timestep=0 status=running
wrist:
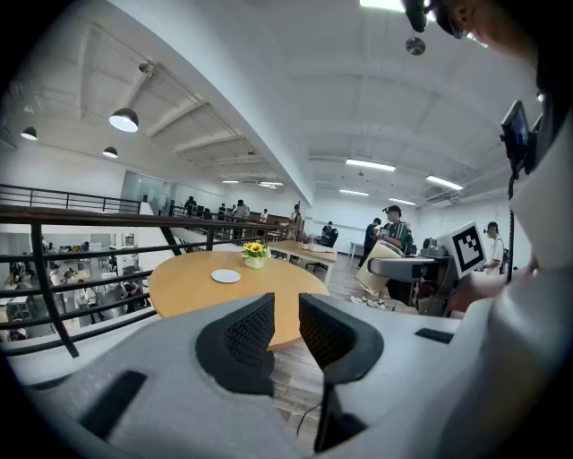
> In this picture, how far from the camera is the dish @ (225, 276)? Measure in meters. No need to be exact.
0.7m
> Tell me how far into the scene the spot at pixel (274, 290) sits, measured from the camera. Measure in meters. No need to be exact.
0.6m
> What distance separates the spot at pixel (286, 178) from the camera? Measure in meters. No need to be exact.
3.2m
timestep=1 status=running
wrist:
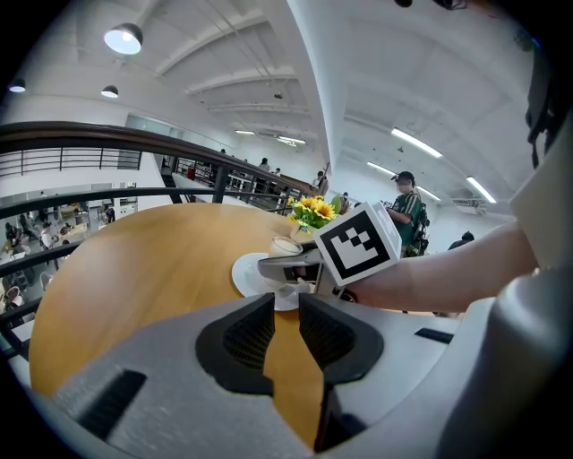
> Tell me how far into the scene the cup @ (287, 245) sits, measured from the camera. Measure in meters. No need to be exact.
0.2m
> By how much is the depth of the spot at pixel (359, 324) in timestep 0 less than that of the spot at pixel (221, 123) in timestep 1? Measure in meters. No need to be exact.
5.1m
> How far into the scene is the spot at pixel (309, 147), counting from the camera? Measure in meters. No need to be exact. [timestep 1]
5.6m
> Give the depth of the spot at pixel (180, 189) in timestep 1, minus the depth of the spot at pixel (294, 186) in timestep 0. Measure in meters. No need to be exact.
-3.1m
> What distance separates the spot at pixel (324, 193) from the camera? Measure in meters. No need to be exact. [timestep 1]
2.8m
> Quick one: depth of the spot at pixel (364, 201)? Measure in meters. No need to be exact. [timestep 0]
5.8m
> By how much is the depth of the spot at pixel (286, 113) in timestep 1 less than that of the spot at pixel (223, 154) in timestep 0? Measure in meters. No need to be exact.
1.1m
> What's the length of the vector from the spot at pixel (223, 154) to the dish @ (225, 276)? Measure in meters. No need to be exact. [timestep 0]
6.0m
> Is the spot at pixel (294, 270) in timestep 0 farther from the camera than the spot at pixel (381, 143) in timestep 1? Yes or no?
no
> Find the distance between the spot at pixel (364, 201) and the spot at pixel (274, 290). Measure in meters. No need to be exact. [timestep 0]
6.6m
